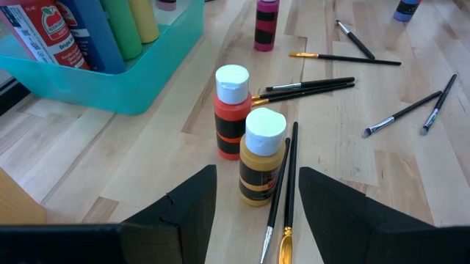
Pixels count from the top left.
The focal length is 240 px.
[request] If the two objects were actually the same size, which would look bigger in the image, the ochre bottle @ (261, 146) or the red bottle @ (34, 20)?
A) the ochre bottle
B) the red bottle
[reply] A
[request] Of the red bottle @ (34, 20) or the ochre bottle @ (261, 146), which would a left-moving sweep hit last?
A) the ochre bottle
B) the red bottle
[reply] B
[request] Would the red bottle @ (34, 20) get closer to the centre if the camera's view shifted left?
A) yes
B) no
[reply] A
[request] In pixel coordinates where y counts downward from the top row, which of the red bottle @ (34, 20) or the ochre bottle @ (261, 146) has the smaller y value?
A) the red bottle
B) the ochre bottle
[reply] A
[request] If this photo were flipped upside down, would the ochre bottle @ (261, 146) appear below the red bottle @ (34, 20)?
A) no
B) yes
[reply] A
